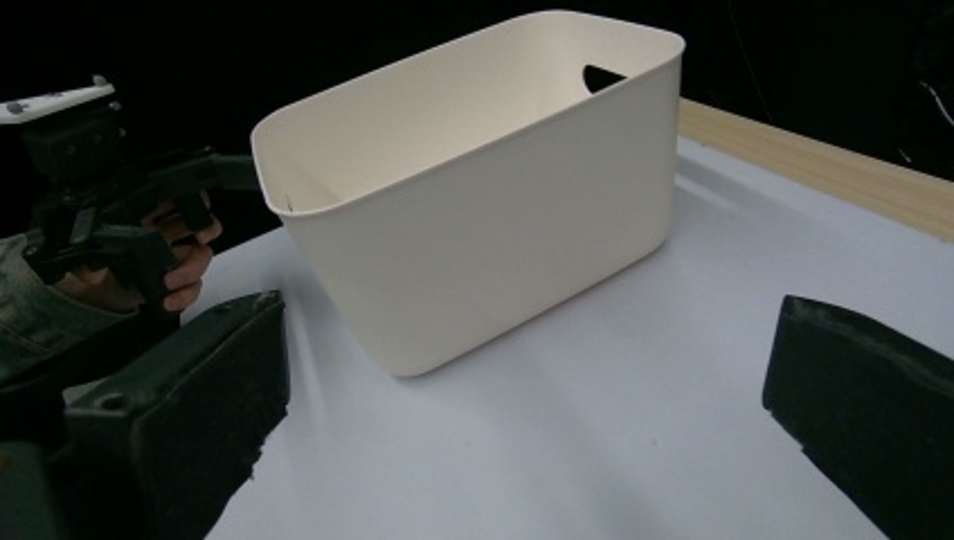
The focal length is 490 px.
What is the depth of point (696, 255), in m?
0.35
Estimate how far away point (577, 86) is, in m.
0.42
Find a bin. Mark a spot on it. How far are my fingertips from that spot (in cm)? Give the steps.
Where the fingertips would meet: pixel (514, 298), depth: about 11.2 cm
Bin: pixel (484, 178), depth: about 25.2 cm
Ahead = object depth - fingertip depth = 25.2 - 11.2 = 14.0 cm
Right of the fingertips: about -0.4 cm
Down from the fingertips: about -5.3 cm
Straight-line distance = sqrt(ahead^2 + right^2 + down^2) = sqrt(14.0^2 + (-0.4)^2 + (-5.3)^2) = 15.0 cm
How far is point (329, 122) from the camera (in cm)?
37.8
